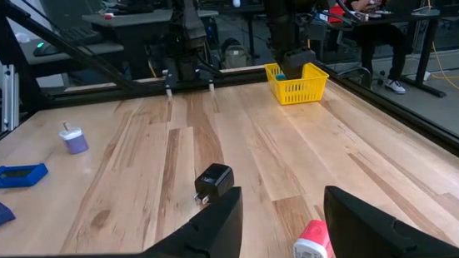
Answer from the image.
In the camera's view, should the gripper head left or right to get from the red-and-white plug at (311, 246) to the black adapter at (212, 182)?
left
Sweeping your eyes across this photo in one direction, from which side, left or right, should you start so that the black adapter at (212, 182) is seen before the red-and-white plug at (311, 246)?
left
